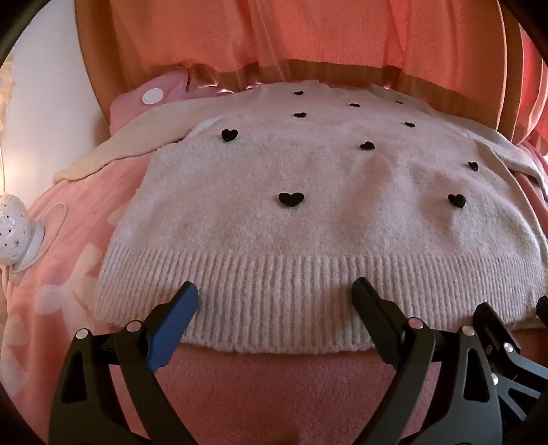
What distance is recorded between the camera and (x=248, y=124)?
26.9cm

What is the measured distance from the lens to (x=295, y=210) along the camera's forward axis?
0.490 feet

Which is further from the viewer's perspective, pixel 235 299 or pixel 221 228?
pixel 221 228

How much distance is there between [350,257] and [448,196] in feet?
0.379

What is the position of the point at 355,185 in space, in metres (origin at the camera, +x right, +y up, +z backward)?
(0.065, 0.032, -0.160)

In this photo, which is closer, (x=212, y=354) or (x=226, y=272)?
(x=212, y=354)

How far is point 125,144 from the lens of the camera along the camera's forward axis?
325 mm

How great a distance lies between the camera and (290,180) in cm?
17.3

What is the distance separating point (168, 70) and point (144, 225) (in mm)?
454

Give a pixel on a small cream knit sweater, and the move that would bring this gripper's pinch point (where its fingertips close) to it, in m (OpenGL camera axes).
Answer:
[308, 212], offset (0.024, 0.043, -0.016)

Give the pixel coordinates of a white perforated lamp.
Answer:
(14, 229)

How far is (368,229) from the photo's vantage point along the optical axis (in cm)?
12.9

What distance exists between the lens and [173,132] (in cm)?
31.9

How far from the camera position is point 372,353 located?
8.7 centimetres

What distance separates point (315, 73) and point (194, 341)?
0.540 m

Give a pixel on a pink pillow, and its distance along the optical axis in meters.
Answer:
(151,99), 0.367 meters

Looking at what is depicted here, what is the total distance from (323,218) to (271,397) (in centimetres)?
11.6

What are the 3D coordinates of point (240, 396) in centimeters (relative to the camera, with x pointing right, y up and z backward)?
(-1.8, -8.8, -7.9)

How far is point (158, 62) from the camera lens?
1.102 ft

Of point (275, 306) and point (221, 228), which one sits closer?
point (275, 306)
